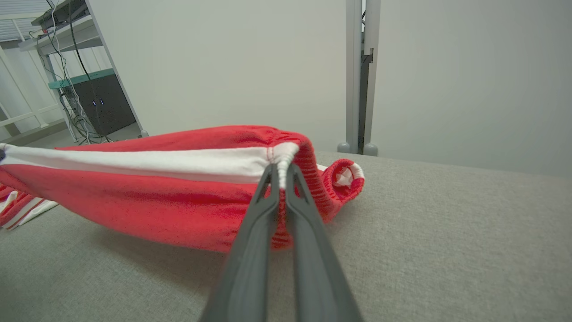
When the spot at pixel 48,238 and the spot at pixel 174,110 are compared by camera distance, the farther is the spot at pixel 174,110.
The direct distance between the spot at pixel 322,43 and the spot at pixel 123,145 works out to 549 mm.
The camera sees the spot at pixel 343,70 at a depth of 584 mm.
